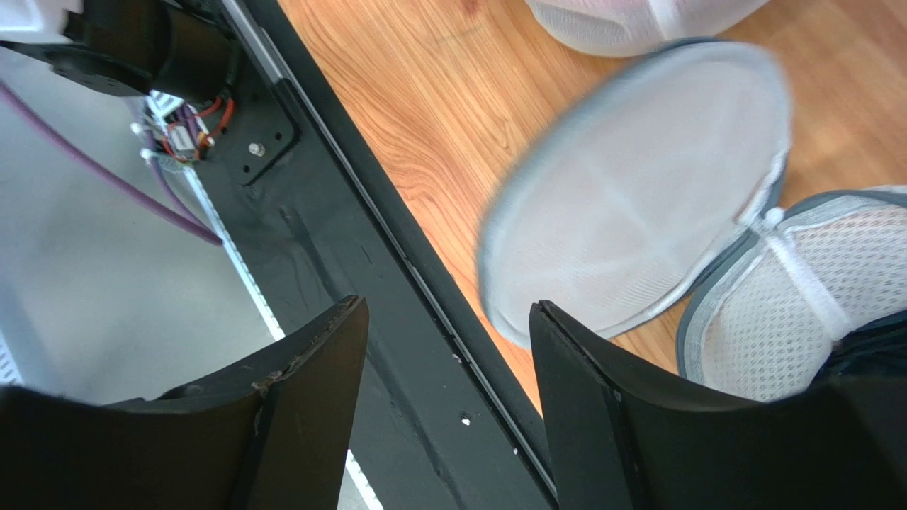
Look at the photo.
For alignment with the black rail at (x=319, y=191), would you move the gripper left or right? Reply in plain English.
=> Relative to my fingers, the black rail at (x=319, y=191) is on my left.
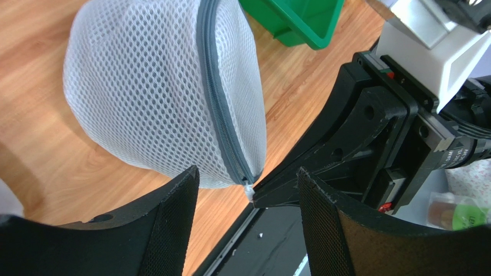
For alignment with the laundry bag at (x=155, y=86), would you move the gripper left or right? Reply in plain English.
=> Relative to my fingers, the laundry bag at (x=155, y=86) is on my left.
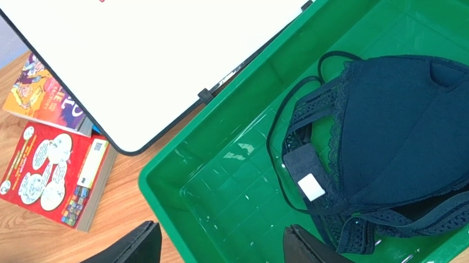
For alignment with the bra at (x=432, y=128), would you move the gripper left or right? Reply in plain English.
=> Relative to my fingers, the bra at (x=432, y=128) is on my right.
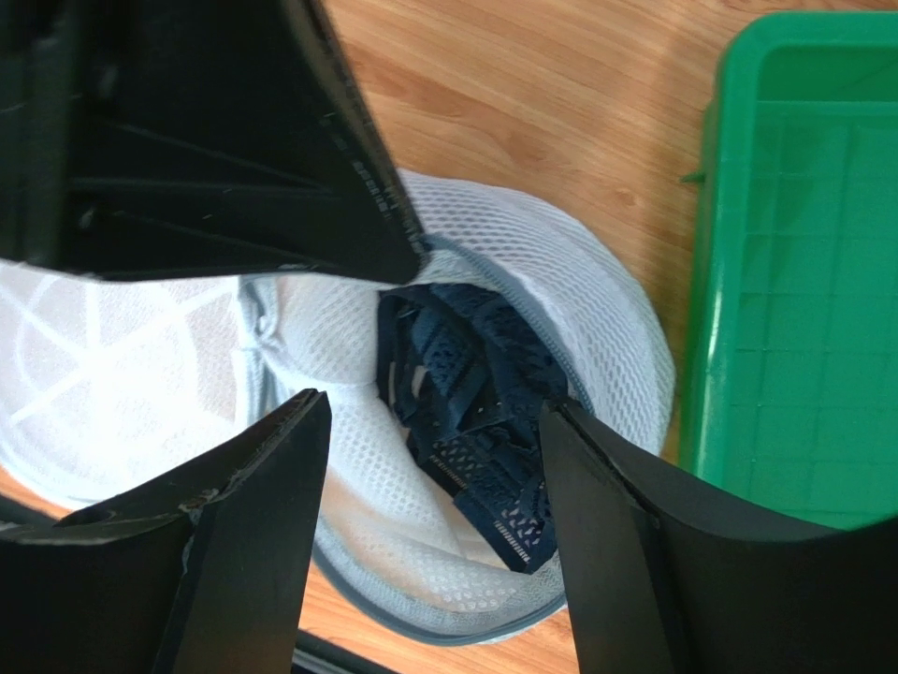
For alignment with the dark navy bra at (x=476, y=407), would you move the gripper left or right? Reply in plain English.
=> Relative to my fingers, the dark navy bra at (x=476, y=407) is on my right.
